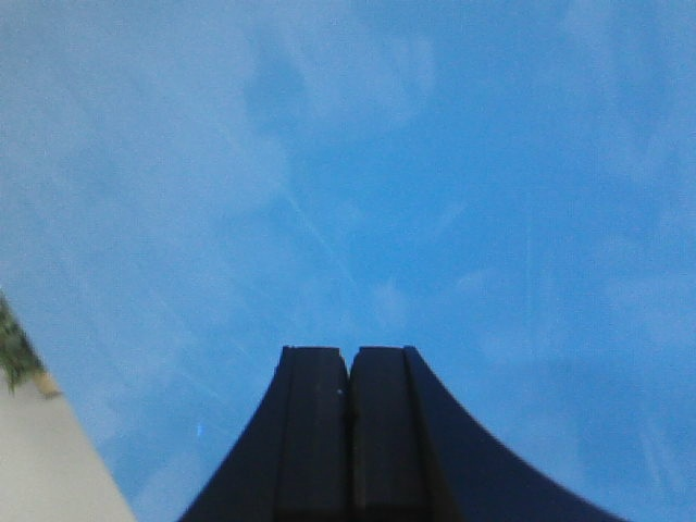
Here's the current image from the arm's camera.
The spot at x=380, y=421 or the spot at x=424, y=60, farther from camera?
the spot at x=424, y=60

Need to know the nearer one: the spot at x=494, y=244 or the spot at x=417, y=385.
the spot at x=417, y=385

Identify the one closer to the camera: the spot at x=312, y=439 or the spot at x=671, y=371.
the spot at x=312, y=439

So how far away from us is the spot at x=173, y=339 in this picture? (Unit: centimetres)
about 22 centimetres

